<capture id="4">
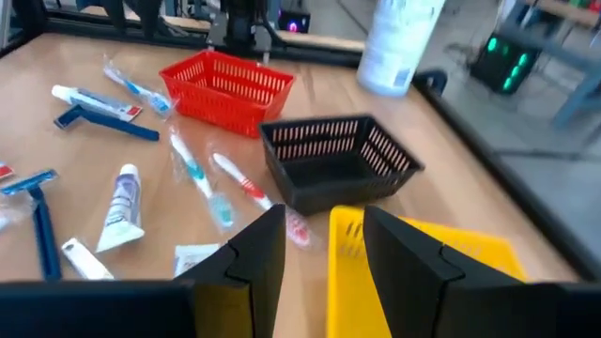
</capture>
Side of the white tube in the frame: left.
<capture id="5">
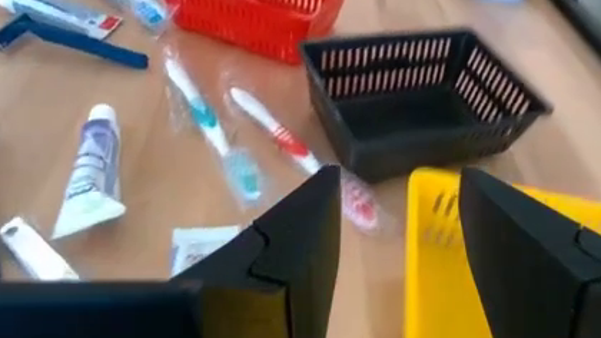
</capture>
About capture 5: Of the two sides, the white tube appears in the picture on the left.
